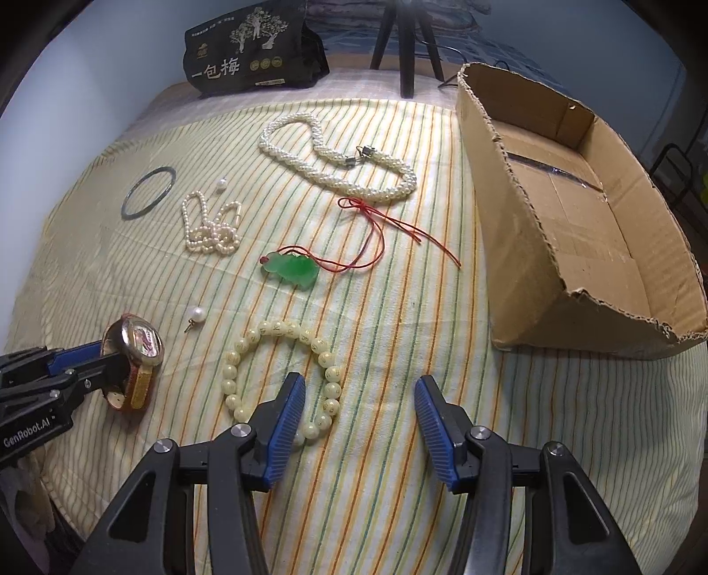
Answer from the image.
I want to know how far the surface at [255, 464] is from the camera. 66 millimetres
From the camera's point of view, is the surface at [275, 139] or the surface at [501, 357] farther away? The surface at [275, 139]
What's the depth to the surface at [187, 224]? 168 millimetres
does the surface at [236, 421] exceed 60 millimetres in distance from the camera Yes
How far is the surface at [499, 346] from me, looking through this camera? 118 millimetres
From where this photo was taken, how far away is the surface at [435, 428]? 84 millimetres
